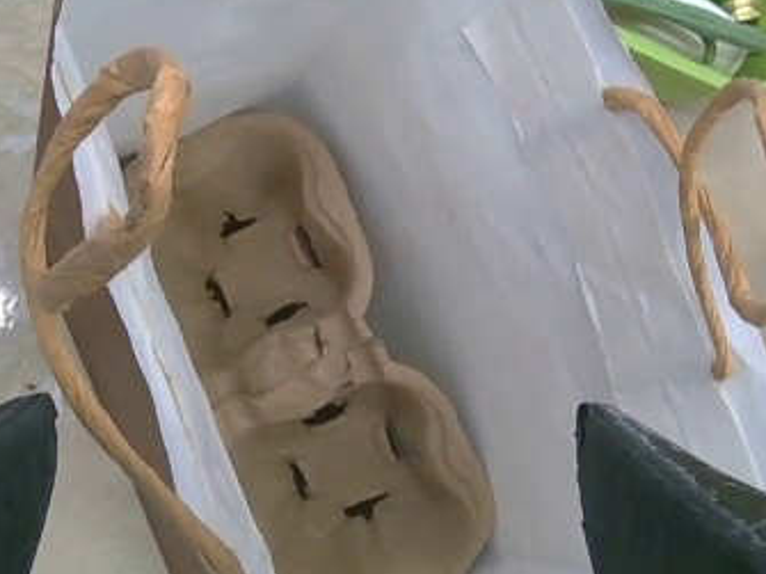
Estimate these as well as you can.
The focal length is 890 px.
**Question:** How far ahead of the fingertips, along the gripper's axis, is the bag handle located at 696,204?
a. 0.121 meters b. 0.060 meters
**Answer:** b

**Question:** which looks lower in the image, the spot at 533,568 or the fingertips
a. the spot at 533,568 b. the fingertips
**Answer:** a

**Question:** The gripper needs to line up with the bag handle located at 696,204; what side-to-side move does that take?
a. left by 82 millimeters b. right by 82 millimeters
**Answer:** b

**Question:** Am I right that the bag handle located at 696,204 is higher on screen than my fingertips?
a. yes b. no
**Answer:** a

